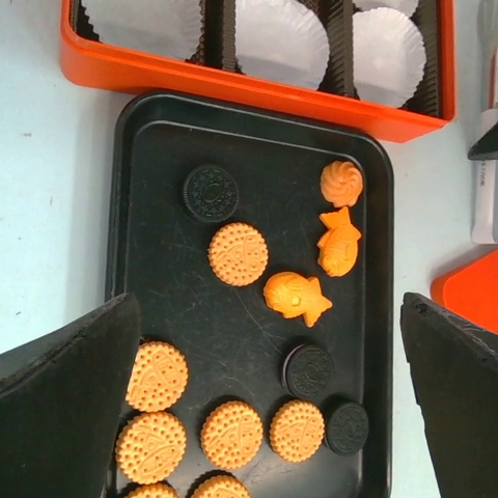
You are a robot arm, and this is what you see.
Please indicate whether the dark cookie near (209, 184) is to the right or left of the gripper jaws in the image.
Left
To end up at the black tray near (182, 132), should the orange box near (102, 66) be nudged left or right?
Right
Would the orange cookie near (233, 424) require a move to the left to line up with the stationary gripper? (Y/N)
N
